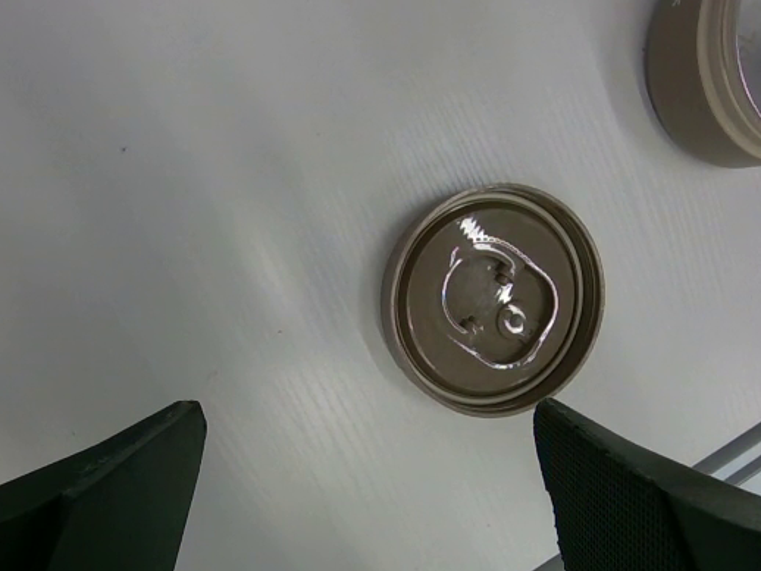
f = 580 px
> Tell me how wide the metal lid near [494, 282] is. In centimetres, please.
approximately 11.6 cm
> At what distance from the camera does the metal lid near [494, 282] appear (centimetres)?
approximately 29.1 cm
